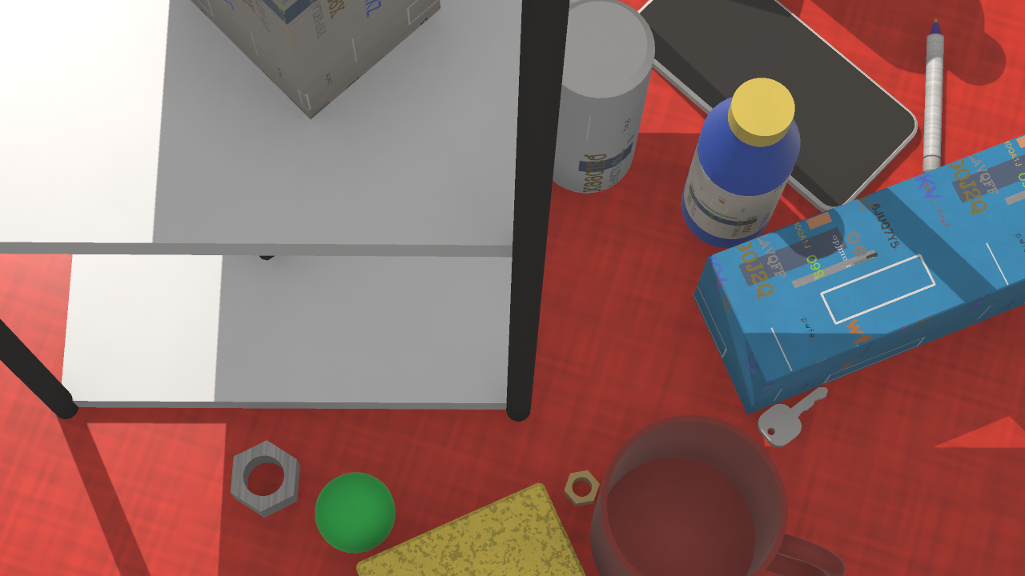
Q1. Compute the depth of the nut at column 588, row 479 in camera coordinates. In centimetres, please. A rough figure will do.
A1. About 88 centimetres from the camera.

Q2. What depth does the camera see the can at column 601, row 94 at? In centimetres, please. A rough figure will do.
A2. It's 81 centimetres away.

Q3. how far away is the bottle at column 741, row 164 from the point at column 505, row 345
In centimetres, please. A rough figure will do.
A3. Just about 16 centimetres.

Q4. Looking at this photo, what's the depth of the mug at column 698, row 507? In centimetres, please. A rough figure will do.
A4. Approximately 88 centimetres.

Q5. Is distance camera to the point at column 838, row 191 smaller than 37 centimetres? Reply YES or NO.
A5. NO

